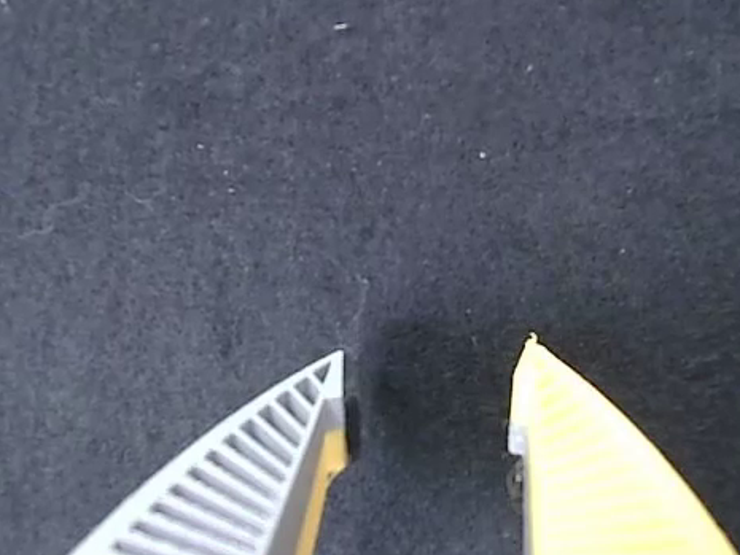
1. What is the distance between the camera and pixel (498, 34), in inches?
As far as I can tell, pixel (498, 34) is 4.7 in from the camera.
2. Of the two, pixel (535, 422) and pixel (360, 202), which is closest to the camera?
Of pixel (535, 422) and pixel (360, 202), nearest the camera position is pixel (535, 422).
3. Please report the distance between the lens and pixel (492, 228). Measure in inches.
Pixel (492, 228) has a depth from the camera of 4.9 in.
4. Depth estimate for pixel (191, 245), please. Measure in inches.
The range from the camera to pixel (191, 245) is 5.2 in.
